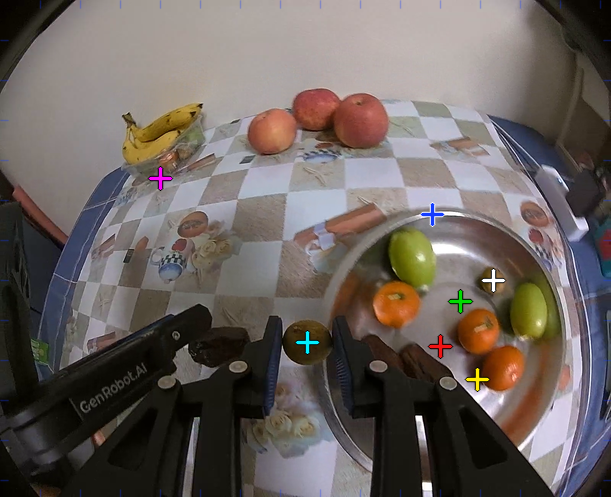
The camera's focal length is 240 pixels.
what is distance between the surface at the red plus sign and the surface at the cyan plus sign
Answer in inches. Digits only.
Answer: 4.8
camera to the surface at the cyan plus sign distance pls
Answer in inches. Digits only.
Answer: 4.6
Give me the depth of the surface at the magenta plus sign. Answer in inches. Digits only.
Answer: 14.7
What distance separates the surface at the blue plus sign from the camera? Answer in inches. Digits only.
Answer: 7.2
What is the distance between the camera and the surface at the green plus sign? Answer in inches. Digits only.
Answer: 6.8
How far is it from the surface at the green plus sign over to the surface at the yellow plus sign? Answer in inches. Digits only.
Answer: 2.9
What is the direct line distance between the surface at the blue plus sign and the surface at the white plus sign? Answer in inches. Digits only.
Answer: 3.2
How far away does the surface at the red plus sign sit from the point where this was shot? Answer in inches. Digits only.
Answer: 6.3
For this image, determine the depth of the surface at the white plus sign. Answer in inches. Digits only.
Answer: 6.1
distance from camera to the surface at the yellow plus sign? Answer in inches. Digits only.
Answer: 5.4
